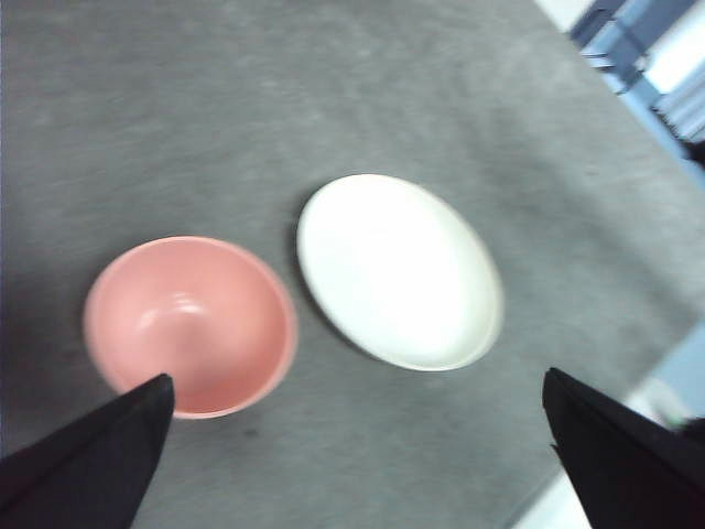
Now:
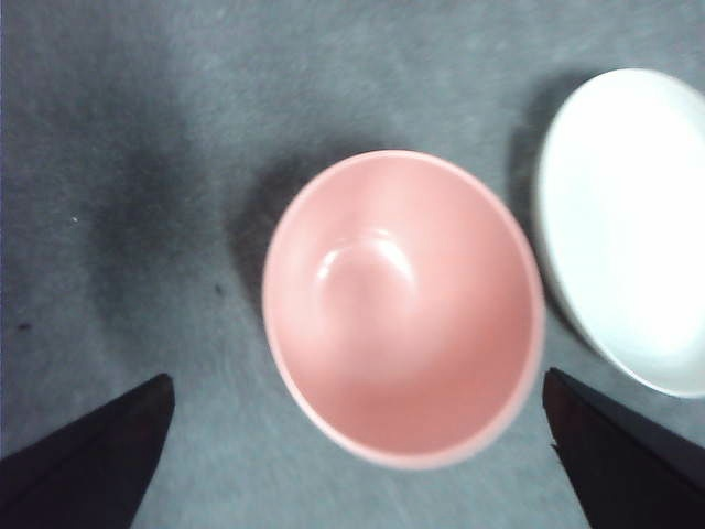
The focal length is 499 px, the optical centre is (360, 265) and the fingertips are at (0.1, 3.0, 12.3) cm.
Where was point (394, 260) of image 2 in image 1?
[196, 312]
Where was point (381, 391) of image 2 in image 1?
[195, 395]
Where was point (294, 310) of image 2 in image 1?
[122, 352]
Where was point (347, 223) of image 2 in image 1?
[155, 290]
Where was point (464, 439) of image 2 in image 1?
[248, 399]
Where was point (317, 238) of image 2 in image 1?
[132, 302]
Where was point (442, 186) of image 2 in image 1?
[216, 257]
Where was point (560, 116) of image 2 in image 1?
[309, 207]
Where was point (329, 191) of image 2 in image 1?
[133, 267]
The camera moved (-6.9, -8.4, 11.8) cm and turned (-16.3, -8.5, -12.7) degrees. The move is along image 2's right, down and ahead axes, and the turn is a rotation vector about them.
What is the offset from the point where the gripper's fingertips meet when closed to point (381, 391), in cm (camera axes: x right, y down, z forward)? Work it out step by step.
In image 1: (195, 395)
Lens distortion: small
Corrected for the turn = (195, 395) rotated by (16.3, 8.5, 12.7) degrees = (269, 220)
Parallax in y = 220 - 391 = -171 px
Pixels from centre = 220 - 265 = -45 px
Depth = (focal length * move down - pixels from centre * move ahead) / parallax = (499 * (-8.4) - (-45) * 11.8) / (-171) = (-4191.6 - (-531)) / (-171) = -3660.6 / (-171) = 21.4 cm
Right of the camera = (x - centre x) * depth / focal length = (381 - 360) * 21.4 / 499 = 0.9 cm
Down from the camera = (y - centre y) * depth / focal length = (391 - 265) * 21.4 / 499 = 5.4 cm
Offset = (right, down, depth) - fingertips = (0.9, 5.4, 21.4) - (0.1, 3.0, 12.3) = (0.8, 2.4, 9.1) cm
Between the fingers? no
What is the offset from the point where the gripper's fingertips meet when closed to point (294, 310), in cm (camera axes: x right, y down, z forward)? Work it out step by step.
In image 1: (122, 352)
Lens distortion: small
Corrected for the turn = (122, 352) rotated by (16.3, 8.5, 12.7) degrees = (209, 165)
Parallax in y = 165 - 310 = -145 px
Pixels from centre = 165 - 265 = -100 px
Depth = (focal length * move down - pixels from centre * move ahead) / parallax = (499 * (-8.4) - (-100) * 11.8) / (-145) = (-4191.6 - (-1180)) / (-145) = -3011.6 / (-145) = 20.8 cm
Right of the camera = (x - centre x) * depth / focal length = (294 - 360) * 20.8 / 499 = -2.8 cm
Down from the camera = (y - centre y) * depth / focal length = (310 - 265) * 20.8 / 499 = 1.9 cm
Offset = (right, down, depth) - fingertips = (-2.8, 1.9, 20.8) - (0.1, 3.0, 12.3) = (-2.9, -1.1, 8.5) cm
Between the fingers? no
